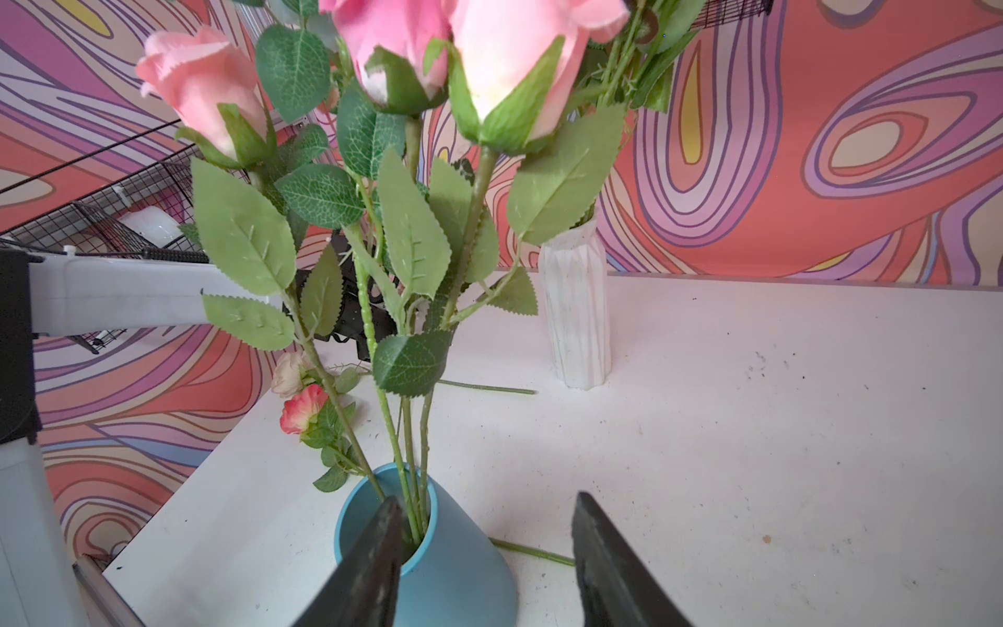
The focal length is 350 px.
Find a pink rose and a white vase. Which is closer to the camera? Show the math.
Pink rose: at (196, 70), depth ≈ 16.2 cm
White vase: at (572, 255), depth ≈ 39.1 cm
Compare the depths: 16.2 < 39.1
Answer: pink rose
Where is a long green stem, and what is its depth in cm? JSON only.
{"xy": [290, 294], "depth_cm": 20.7}
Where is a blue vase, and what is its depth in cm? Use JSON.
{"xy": [457, 584], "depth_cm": 24.2}
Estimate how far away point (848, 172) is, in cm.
47.6
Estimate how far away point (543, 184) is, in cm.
14.0
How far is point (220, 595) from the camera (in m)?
0.437
